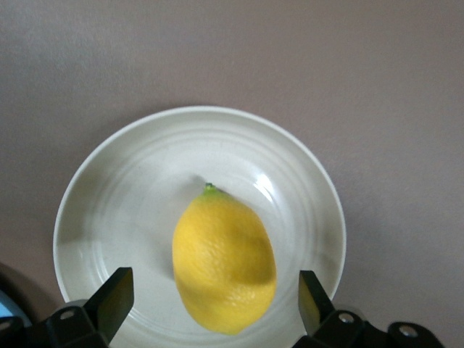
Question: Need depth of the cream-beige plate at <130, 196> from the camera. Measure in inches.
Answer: I'd estimate 7.7 inches.

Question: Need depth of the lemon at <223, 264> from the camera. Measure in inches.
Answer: I'd estimate 6.1 inches.

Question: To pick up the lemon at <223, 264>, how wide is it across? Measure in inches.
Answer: My estimate is 2.4 inches.

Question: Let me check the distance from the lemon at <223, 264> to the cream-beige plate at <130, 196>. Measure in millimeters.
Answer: They're about 86 millimeters apart.

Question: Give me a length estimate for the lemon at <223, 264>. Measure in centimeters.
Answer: It measures roughly 9.3 centimeters.

